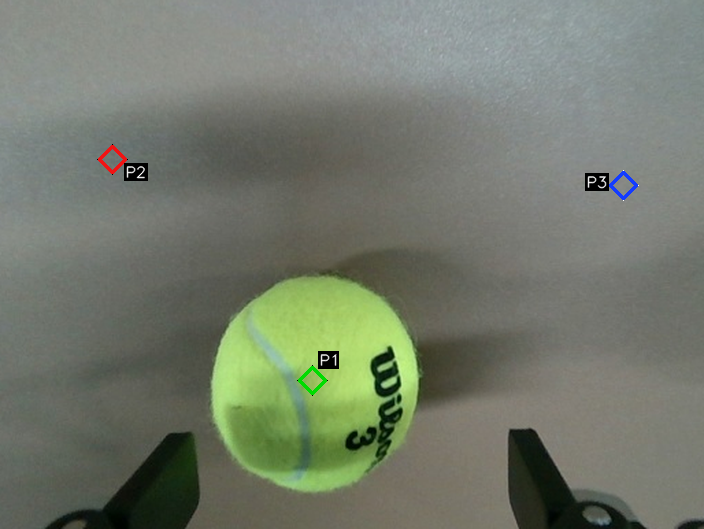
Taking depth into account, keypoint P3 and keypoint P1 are 129 millimeters apart.
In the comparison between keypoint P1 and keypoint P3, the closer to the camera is keypoint P1.
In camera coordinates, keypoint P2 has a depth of 192 millimeters.
